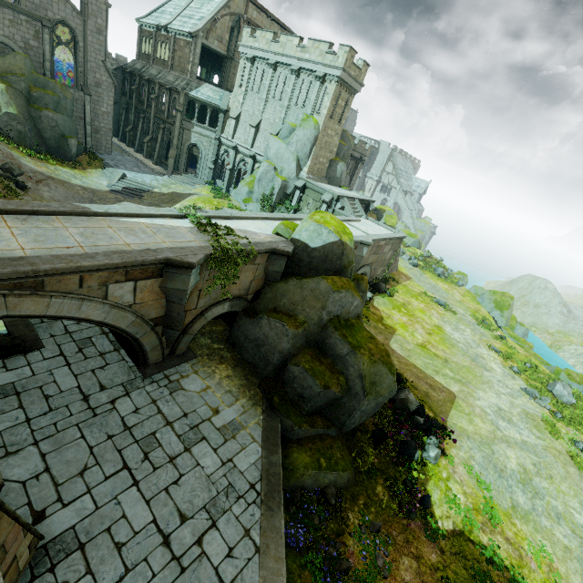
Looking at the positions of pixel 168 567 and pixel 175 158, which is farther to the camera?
pixel 175 158

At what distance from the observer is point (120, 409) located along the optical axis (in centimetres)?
982

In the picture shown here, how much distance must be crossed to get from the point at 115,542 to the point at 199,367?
6.09 meters

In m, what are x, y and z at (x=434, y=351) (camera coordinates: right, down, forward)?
(10.01, 4.19, 20.47)

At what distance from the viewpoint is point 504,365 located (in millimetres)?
22281

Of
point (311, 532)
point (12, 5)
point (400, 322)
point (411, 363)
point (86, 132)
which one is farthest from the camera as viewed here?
point (86, 132)

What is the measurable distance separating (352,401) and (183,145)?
118ft

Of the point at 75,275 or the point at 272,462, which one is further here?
the point at 272,462

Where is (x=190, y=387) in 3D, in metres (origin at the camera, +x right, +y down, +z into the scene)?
(-3.96, 3.78, 11.46)

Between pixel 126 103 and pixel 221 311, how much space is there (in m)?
43.4

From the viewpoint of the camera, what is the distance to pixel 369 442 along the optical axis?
12.4 m

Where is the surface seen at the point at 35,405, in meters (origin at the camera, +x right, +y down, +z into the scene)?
(-7.93, 3.54, 9.02)

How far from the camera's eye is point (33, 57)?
88.6 feet

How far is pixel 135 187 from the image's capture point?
1167 inches

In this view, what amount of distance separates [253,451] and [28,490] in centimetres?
601

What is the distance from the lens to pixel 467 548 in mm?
10422

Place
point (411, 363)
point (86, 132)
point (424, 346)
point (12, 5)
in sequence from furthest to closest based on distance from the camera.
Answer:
point (86, 132) > point (12, 5) > point (424, 346) > point (411, 363)

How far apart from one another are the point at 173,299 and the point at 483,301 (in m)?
35.6

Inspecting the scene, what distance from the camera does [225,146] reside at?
35094 mm

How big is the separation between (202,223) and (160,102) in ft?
109

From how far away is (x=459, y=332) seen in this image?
24938 millimetres

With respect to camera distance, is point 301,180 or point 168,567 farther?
point 301,180

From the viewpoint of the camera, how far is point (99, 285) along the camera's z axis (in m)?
8.28
